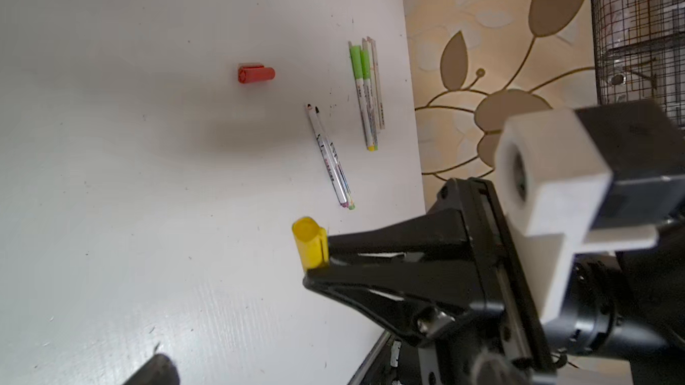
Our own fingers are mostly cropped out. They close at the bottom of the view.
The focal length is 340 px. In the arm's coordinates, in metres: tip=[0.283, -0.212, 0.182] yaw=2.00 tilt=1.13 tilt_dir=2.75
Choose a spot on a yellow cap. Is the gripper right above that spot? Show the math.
Yellow cap: pixel (311, 235)
Going straight down, the gripper lands at: (60, 320)
Gap right in the image ≈ 0.040 m
Gap up in the image ≈ 0.039 m
Image right, in the arm's axes = (cos(yaw), sin(yaw)) = (cos(2.00), sin(2.00)) = (-0.416, 0.909)
Image up, in the arm's axes = (-sin(yaw), cos(yaw)) = (-0.909, -0.416)
Move = gap right × image right + gap up × image up = 0.040 × (-0.416, 0.909) + 0.039 × (-0.909, -0.416) = (-0.052, 0.020) m
Target = tip + move = (0.283, -0.212) + (-0.052, 0.020) = (0.231, -0.192) m
Length of the move = √((-0.052)² + 0.020²) = 0.056 m
Lined up (within 0.02 m)? 0.056 ≥ 0.02, so no
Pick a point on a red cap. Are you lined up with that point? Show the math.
Red cap: pixel (250, 72)
Going straight down, the gripper lands at: (60, 320)
Gap right in the image ≈ 0.112 m
Gap up in the image ≈ 0.181 m
Image right, in the arm's axes = (cos(yaw), sin(yaw)) = (cos(2.00), sin(2.00)) = (-0.416, 0.909)
Image up, in the arm's axes = (-sin(yaw), cos(yaw)) = (-0.909, -0.416)
Move = gap right × image right + gap up × image up = 0.112 × (-0.416, 0.909) + 0.181 × (-0.909, -0.416) = (-0.211, 0.027) m
Target = tip + move = (0.283, -0.212) + (-0.211, 0.027) = (0.072, -0.185) m
Length of the move = √((-0.211)² + 0.027²) = 0.213 m
Lined up (within 0.02 m)? 0.213 ≥ 0.02, so no
